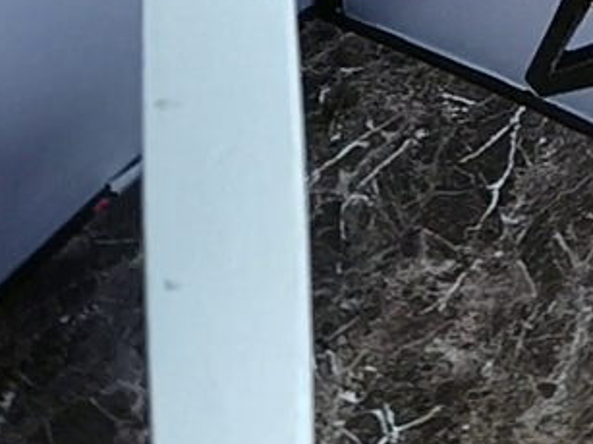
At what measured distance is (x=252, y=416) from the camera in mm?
66

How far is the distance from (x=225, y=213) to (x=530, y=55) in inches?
30.82

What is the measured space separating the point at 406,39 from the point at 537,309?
44.9 centimetres

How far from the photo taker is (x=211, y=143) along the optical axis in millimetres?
67

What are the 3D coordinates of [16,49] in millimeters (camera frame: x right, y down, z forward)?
(-244, -150, 530)

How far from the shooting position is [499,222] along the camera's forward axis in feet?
2.073

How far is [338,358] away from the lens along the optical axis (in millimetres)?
564

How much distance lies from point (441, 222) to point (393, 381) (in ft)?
0.556

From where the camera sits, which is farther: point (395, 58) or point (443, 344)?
point (395, 58)

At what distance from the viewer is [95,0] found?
22.69 inches

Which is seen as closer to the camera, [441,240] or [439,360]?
[439,360]

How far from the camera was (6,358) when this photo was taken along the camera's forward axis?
577 mm

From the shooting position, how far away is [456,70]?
75.8 cm

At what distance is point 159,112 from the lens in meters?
0.067

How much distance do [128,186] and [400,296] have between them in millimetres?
309

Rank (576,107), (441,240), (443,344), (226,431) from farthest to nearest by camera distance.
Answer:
(576,107)
(441,240)
(443,344)
(226,431)

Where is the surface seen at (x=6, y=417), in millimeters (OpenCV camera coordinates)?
(-256, 181, 541)

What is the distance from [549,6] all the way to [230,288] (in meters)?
0.736

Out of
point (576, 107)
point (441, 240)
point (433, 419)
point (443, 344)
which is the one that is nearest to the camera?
point (433, 419)

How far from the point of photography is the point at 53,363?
1.881 feet

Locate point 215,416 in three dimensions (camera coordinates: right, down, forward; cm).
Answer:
(-0.8, 2.0, 6.6)

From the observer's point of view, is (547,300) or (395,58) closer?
(547,300)
